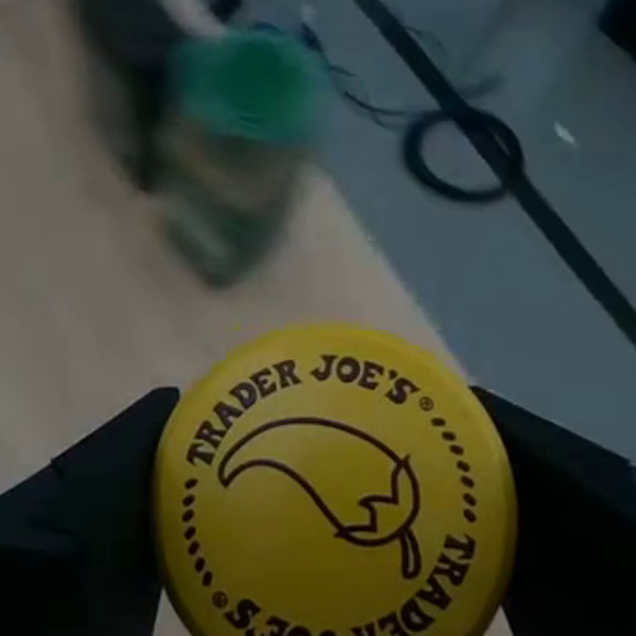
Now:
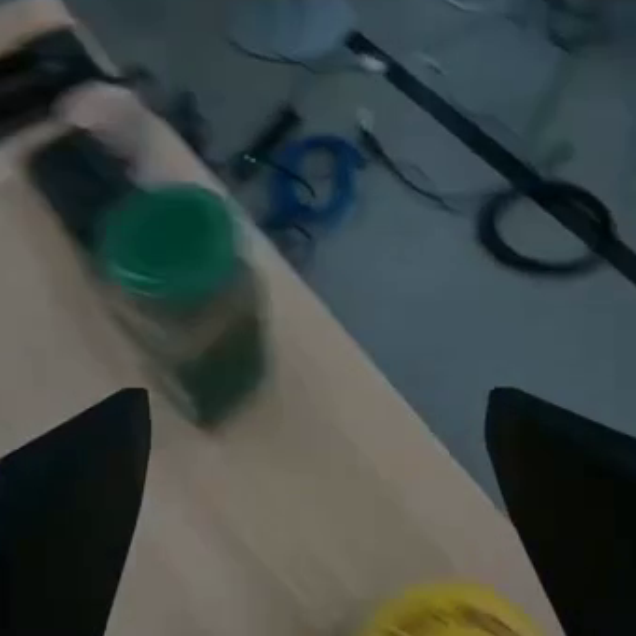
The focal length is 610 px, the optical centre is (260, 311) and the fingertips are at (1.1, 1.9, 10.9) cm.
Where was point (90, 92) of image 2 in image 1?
out of view
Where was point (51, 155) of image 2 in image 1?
out of view
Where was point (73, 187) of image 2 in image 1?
[133, 15]
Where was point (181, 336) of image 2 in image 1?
[245, 185]
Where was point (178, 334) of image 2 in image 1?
[241, 182]
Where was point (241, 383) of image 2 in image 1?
[264, 244]
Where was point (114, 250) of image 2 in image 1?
[206, 82]
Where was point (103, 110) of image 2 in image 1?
out of view
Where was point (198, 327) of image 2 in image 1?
[263, 178]
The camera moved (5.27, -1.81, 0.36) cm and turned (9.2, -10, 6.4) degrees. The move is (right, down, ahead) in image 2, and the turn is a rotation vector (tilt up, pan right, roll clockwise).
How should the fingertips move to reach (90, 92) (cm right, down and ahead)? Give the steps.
In image 1: out of view, so can't triangulate
Depth by eye ~ 29.4 cm
Right of the camera = (x - centre x) * depth / focal length = (90 - 260) * 29.4 / 610 = -8.2 cm
Down from the camera = (y - centre y) * depth / focal length = (92 - 311) * 29.4 / 610 = -10.6 cm
From the fingertips = (right, down, depth) - fingertips = (-8.2, -10.6, 29.4) - (1.1, 1.9, 10.9) = (-9.3, -12.5, 18.5) cm
Would closing now pinch that exact spot? no
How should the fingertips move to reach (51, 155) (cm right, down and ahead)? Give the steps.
In image 1: out of view, so can't triangulate
Depth by eye ~ 24.5 cm
Right of the camera = (x - centre x) * depth / focal length = (51 - 260) * 24.5 / 610 = -8.4 cm
Down from the camera = (y - centre y) * depth / focal length = (155 - 311) * 24.5 / 610 = -6.3 cm
From the fingertips = (right, down, depth) - fingertips = (-8.4, -6.3, 24.5) - (1.1, 1.9, 10.9) = (-9.5, -8.2, 13.6) cm
Would closing now pinch that exact spot? no
